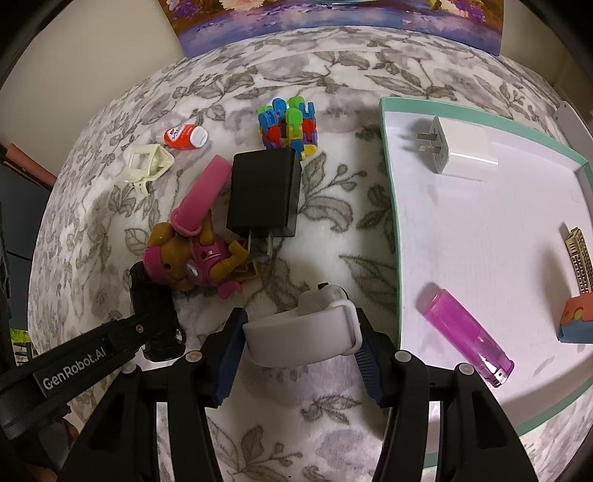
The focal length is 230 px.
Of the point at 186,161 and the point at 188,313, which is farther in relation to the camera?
the point at 186,161

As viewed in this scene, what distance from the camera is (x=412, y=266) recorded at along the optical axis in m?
0.121

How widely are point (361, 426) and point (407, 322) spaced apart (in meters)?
0.070

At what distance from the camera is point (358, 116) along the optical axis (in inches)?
6.12

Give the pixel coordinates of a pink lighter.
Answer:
(465, 334)

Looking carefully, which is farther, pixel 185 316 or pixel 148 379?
pixel 185 316

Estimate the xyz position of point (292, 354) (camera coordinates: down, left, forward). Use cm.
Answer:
(4.0, 0.1, 8.5)

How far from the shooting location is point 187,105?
0.202 metres

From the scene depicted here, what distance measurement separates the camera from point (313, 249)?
13.9cm

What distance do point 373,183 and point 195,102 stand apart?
8.72 inches

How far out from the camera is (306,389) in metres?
0.118

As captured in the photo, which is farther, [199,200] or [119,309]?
[119,309]

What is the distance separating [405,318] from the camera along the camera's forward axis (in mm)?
115

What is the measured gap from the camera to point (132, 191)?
198 mm

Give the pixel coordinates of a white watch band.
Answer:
(304,334)

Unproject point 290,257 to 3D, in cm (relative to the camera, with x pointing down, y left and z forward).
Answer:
(0.2, 0.3, 14.0)

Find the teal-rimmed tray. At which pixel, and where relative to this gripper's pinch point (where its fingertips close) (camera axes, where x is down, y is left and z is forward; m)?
[460, 241], offset (-0.045, -0.103, -0.013)

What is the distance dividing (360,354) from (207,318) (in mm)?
102

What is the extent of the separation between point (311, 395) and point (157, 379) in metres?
0.088

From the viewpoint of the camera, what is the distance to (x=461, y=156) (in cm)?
10.4
